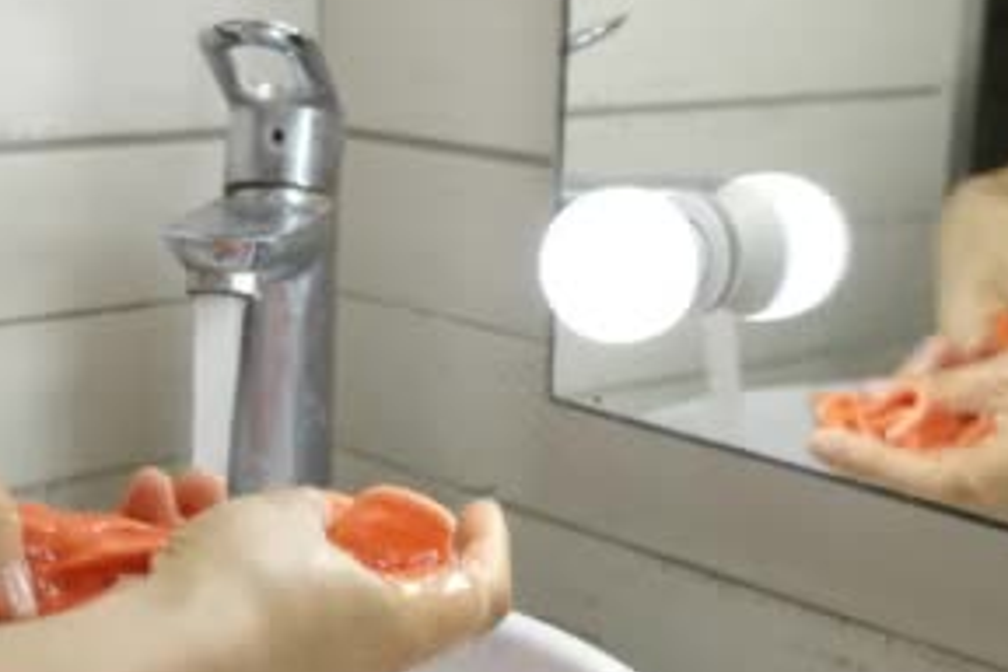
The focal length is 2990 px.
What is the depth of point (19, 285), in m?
1.350
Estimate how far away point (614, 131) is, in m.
1.332
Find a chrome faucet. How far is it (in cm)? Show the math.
Pixel: (271, 253)
Edge pixels: (267, 22), (274, 484)
Size in the image = sqrt((274 - 267)**2 + (484 - 22)**2) = 462 px
Actual size ~ 19.4 cm
Distance from the camera = focal length * actual size / size in the image = 2990 * 19.4 / 462 = 125.6 cm
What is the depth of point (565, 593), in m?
1.342
